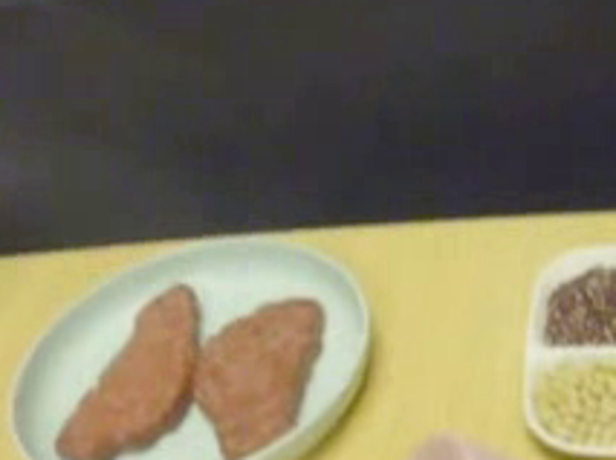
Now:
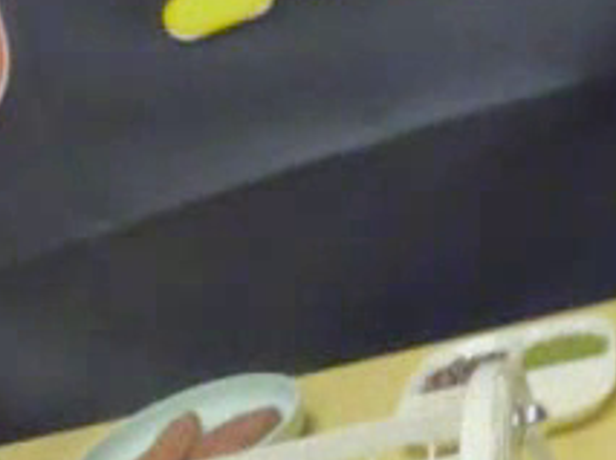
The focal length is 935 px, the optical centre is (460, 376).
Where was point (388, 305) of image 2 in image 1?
[461, 137]
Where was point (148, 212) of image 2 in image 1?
out of view
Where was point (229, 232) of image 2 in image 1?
[247, 18]
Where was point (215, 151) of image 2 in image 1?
out of view
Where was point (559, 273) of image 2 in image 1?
out of view
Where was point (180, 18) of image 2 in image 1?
out of view
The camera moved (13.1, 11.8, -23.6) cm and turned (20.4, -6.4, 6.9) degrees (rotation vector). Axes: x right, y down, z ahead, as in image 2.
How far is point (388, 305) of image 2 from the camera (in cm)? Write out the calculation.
In image 1: (461, 137)
Lens distortion: too large to triangulate
Estimated depth ~ 90.3 cm
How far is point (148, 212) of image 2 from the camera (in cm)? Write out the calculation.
In image 1: out of view, so can't triangulate
Estimated depth ~ 88.1 cm
